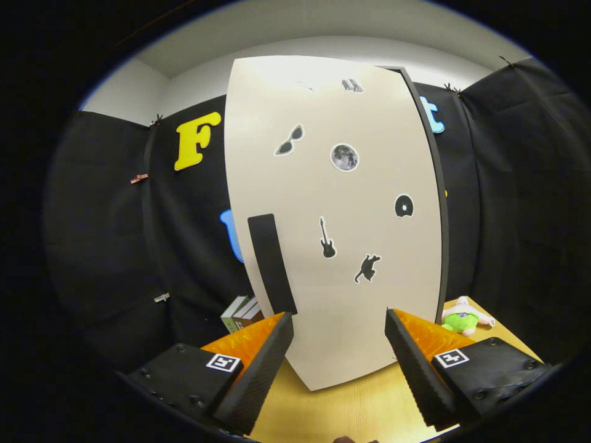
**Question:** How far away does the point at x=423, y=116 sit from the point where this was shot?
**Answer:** ~293mm

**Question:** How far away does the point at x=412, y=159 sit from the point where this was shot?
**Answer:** ~293mm

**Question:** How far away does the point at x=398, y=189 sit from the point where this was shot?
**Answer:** ~291mm

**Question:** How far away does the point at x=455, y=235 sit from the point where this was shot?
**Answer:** ~881mm

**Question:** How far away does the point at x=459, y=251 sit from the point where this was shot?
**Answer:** ~891mm

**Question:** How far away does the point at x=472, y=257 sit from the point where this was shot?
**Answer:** ~881mm

